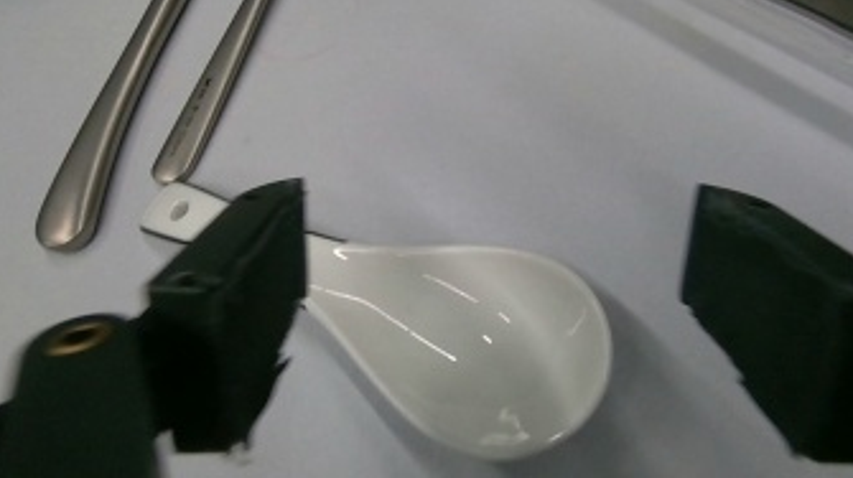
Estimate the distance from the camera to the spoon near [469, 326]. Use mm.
Its depth is about 115 mm.
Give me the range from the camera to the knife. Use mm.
The depth is 164 mm.
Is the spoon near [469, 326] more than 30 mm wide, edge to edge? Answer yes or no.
yes
